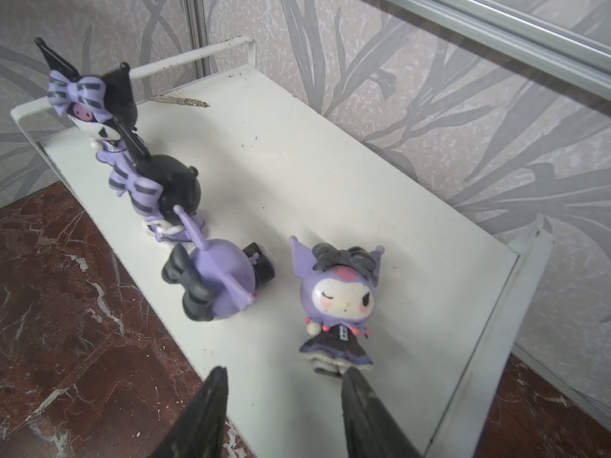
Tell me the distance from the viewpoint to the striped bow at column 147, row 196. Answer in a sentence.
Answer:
That's 0.106 m.
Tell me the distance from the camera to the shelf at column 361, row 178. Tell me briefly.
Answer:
Somewhere near 0.207 m.
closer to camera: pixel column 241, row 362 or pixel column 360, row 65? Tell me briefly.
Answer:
Closer: pixel column 241, row 362
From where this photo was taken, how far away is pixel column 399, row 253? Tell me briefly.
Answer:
0.176 m or so.
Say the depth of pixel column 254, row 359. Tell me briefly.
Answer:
Maybe 0.125 m.
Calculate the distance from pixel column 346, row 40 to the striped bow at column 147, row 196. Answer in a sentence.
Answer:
It comes to 0.466 m.
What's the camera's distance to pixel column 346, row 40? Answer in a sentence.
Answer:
The depth is 0.448 m.
